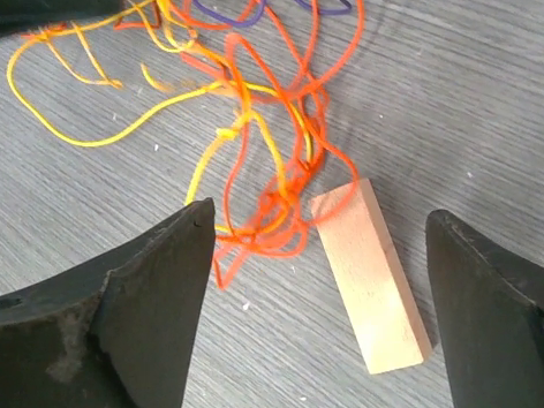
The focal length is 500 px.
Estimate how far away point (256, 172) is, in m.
0.24
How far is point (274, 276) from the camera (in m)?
0.23
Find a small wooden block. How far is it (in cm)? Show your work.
Pixel: (372, 274)
Edge pixels: (336, 188), (404, 368)
Apparent span = √((404 − 336)² + (368 − 188)²) = 192 px
Real span ≈ 7.5 cm
Distance = focal length × real span / apparent span = 500 × 7.5 / 192 = 19.5 cm
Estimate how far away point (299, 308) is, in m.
0.23
